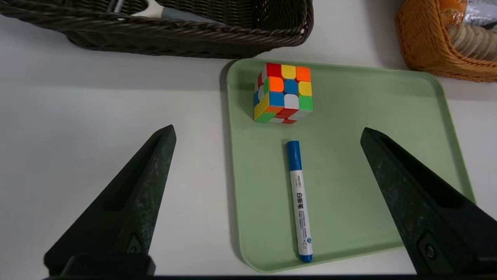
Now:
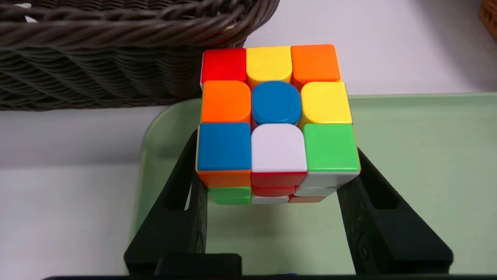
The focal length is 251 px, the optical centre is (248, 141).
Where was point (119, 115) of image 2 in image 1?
[201, 62]
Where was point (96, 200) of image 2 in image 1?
[202, 108]
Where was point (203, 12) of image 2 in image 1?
[286, 34]
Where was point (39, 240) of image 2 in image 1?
[180, 126]
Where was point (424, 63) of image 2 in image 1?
[361, 46]
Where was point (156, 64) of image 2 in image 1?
[249, 45]
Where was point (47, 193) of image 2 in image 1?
[175, 103]
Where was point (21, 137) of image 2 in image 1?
[149, 71]
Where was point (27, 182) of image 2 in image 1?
[163, 97]
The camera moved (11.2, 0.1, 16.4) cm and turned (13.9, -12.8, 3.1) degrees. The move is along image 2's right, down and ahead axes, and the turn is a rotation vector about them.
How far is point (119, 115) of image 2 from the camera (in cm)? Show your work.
Same point in image 1: (201, 62)
Lens distortion: small
Corrected for the turn = (201, 62) rotated by (-13.9, 12.8, -3.1) degrees = (256, 127)
Disparity in x = 256 − 119 = 137 px
Pixels from centre = 256 − 248 = 8 px
Depth = (focal length × move right − pixels from centre × move ahead) ÷ disparity = (251 × 11.2 − 8 × 16.4) ÷ 137 = (2811.2 − 131.2) ÷ 137 = 2680 ÷ 137 = 19.6 cm
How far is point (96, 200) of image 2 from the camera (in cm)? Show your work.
Same point in image 1: (202, 108)
Lens distortion: small
Corrected for the turn = (202, 108) rotated by (-13.9, 12.8, -3.1) degrees = (259, 170)
Disparity in x = 259 − 96 = 163 px
Pixels from centre = 259 − 248 = 11 px
Depth = (focal length × move right − pixels from centre × move ahead) ÷ disparity = (251 × 11.2 − 11 × 16.4) ÷ 163 = (2811.2 − 180.4) ÷ 163 = 2630.8 ÷ 163 = 16.1 cm
